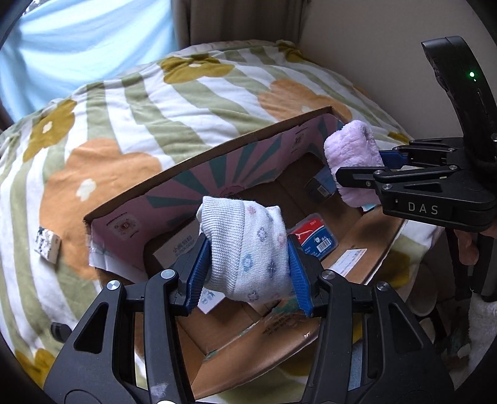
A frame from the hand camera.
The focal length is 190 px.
Treating the image as a 2D array with row 0 at the bottom, is the fluffy pink sock seen at (x=353, y=146) in a lower-numbered row than the white patterned sock seen at (x=245, y=233)?
no
To wedge a folded napkin into the gap between the white patterned sock seen at (x=245, y=233) and the fluffy pink sock seen at (x=353, y=146), which side of the fluffy pink sock seen at (x=353, y=146) should it go against, from the camera's view: left or right?
left
Scanning the picture right to left like Arabic text, which would you reach first, the white patterned sock seen at (x=245, y=233) or the fluffy pink sock seen at (x=353, y=146)?
the fluffy pink sock
